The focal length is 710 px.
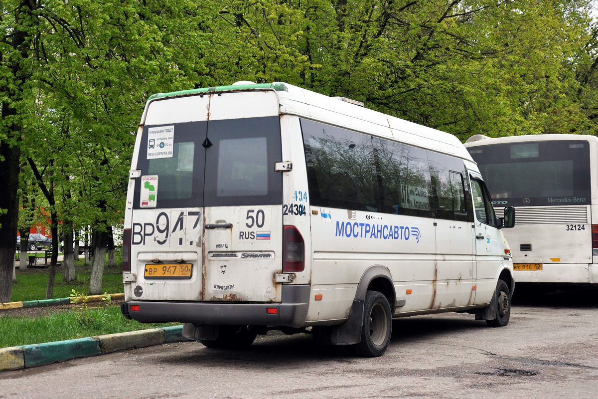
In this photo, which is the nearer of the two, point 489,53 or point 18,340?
point 18,340

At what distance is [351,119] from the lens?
7977mm

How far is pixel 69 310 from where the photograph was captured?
12039 mm

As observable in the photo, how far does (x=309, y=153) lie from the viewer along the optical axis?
23.3 feet

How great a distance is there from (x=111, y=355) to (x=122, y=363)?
62 cm

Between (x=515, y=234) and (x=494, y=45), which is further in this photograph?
(x=494, y=45)

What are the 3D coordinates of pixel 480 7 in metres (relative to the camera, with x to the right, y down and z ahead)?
(5.80, -6.15, 22.73)

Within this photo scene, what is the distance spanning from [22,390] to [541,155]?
11.4 metres

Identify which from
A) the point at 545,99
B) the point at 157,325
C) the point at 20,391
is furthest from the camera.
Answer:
the point at 545,99

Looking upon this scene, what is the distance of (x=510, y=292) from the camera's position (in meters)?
11.6

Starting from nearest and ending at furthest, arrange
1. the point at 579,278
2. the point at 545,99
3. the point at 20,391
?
the point at 20,391
the point at 579,278
the point at 545,99

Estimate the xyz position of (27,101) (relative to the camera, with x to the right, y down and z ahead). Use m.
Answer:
(-5.20, -1.86, 13.58)

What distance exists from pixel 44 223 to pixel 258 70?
11.2 metres

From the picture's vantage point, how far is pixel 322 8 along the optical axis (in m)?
20.0

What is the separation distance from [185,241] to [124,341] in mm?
2009

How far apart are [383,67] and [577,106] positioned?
1247 cm

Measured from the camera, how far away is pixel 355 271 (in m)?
7.52

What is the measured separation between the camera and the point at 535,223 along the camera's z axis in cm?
1427

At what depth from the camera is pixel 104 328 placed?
891 cm

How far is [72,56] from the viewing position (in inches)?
566

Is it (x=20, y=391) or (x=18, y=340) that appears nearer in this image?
(x=20, y=391)

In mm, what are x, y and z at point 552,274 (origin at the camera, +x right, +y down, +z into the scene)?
(5000, 1480, 14008)

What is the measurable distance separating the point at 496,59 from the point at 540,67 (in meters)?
4.57
